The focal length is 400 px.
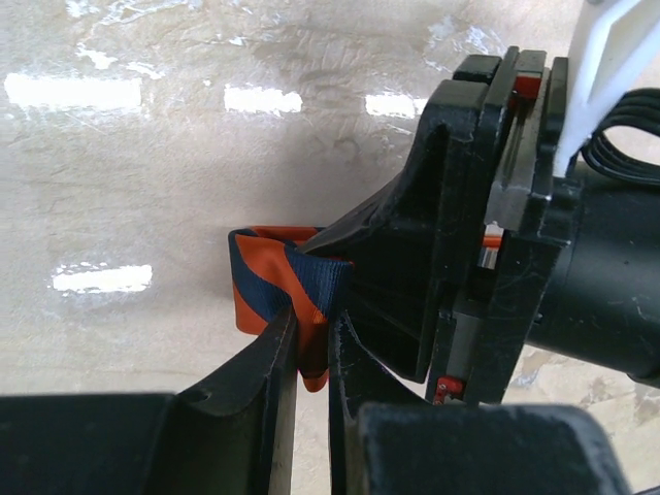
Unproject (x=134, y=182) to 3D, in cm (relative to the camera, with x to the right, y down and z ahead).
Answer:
(-8.6, -2.9, 17.1)

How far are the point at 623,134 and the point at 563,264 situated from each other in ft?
0.67

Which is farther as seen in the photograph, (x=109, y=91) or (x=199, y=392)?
(x=109, y=91)

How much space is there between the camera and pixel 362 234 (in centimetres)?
12.5

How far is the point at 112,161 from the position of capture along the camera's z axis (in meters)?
0.17

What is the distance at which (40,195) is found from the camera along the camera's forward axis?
0.530 feet

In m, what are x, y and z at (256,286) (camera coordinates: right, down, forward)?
(-0.029, 0.013, 0.145)

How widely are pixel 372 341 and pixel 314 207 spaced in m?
0.07

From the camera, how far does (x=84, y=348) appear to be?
18.2 cm

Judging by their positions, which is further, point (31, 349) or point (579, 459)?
point (31, 349)

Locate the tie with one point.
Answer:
(291,282)

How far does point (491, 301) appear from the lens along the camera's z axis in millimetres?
96

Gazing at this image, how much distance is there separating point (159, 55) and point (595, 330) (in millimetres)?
180

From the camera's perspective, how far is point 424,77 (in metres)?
0.20

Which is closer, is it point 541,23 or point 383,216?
point 383,216

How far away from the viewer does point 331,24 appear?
0.584ft

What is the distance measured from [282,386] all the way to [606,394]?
31.6cm

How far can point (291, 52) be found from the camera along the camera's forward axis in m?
0.18
